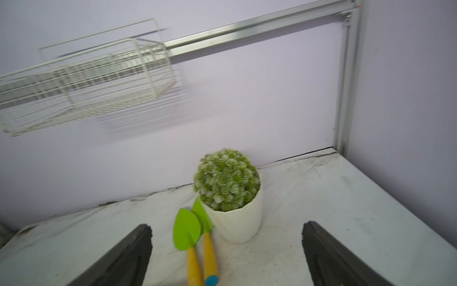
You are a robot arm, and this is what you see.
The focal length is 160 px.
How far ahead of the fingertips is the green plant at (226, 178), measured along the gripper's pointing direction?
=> ~7.1 inches.
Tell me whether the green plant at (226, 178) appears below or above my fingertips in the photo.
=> Above.
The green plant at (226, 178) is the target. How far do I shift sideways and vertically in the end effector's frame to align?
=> Left: 0.1 inches / down: 4.3 inches.
